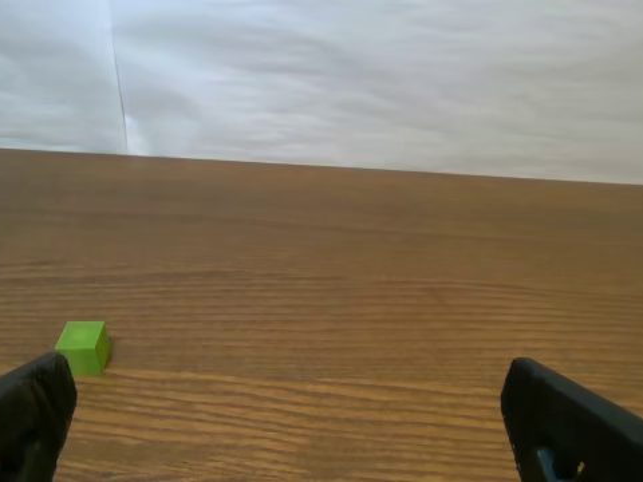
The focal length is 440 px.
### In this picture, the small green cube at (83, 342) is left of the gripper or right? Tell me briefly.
Should be left.

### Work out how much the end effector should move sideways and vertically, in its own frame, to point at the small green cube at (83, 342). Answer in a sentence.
You'd move 13.9 cm left and 12.2 cm down.

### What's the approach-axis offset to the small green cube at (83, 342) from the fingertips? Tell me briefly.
Still 15.1 cm.

